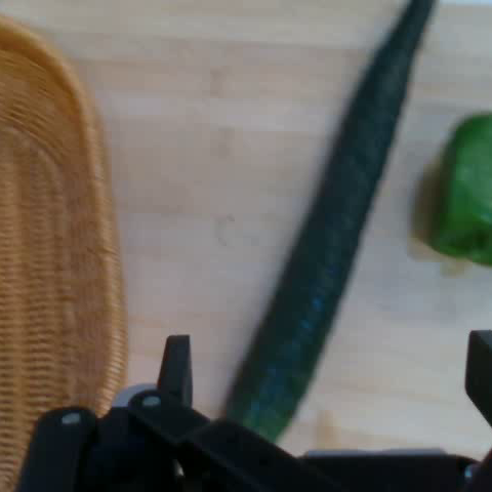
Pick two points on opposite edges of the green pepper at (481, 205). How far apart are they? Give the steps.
Physical size ≈ 8.5 cm
Edges: (481, 114), (481, 264)
Size in pixels = 264 - 114 = 150 px
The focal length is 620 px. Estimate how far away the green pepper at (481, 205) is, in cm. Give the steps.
Distance = focal length × physical size / size in pixels = 620 × 8.5 / 150 = 35.1 cm
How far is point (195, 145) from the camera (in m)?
0.440
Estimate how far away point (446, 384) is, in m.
0.354
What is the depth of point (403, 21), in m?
0.413
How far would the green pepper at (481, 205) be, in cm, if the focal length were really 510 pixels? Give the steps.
Distance = focal length × physical size / size in pixels = 510 × 8.5 / 150 = 28.9 cm
